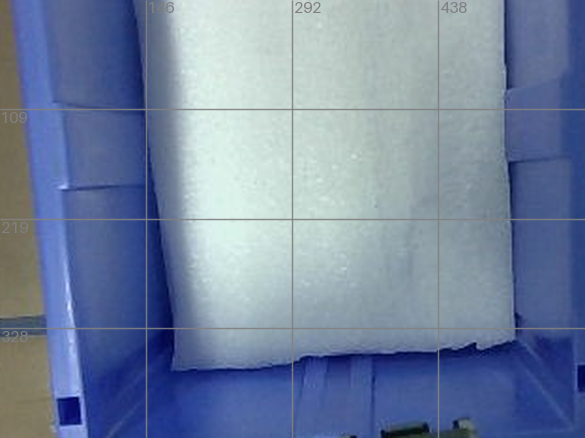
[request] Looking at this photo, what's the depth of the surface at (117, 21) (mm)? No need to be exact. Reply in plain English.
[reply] In this image, the depth of the surface at (117, 21) is roughly 394 millimeters.
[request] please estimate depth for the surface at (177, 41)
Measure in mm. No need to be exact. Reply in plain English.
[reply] The z-distance from the camera to the surface at (177, 41) is 415 millimeters.
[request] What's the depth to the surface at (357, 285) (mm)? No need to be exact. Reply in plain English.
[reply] The distance between the lens and the surface at (357, 285) is 415 millimeters.
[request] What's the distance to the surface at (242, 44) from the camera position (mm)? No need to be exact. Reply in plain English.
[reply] The distance between the camera and the surface at (242, 44) comes out to 413 millimeters.
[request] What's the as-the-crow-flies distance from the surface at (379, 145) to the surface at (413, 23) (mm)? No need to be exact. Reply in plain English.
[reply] The straight-line distance between the surface at (379, 145) and the surface at (413, 23) is 57 millimeters.
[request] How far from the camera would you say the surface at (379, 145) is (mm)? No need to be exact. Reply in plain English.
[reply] The range from the camera to the surface at (379, 145) is 410 millimeters.
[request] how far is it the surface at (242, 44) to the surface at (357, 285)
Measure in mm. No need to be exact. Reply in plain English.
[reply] The distance from the surface at (242, 44) to the surface at (357, 285) is 124 millimeters.
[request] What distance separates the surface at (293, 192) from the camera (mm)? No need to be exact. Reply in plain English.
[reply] From where the picture was taken, the surface at (293, 192) is about 415 millimeters away.
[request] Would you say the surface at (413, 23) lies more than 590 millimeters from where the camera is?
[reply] no
